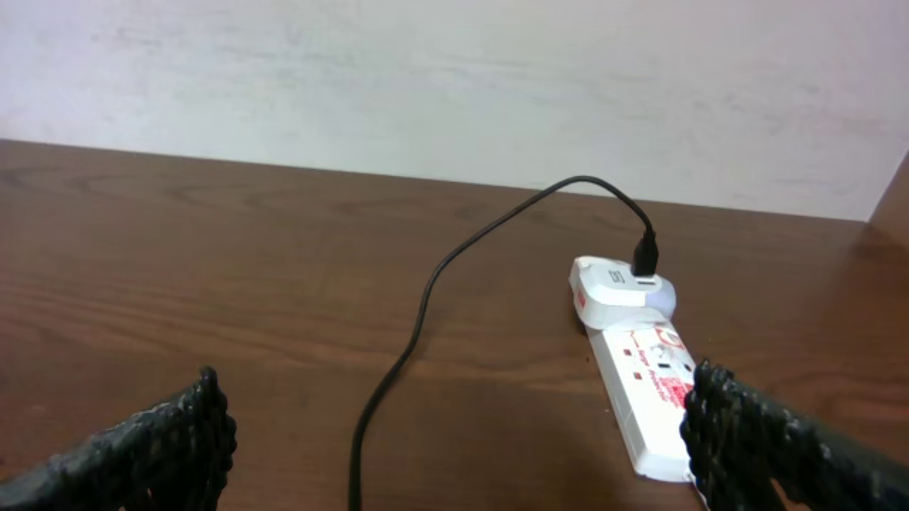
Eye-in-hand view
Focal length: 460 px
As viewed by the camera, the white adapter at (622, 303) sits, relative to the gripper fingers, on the right.
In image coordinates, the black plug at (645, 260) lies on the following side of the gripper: right.
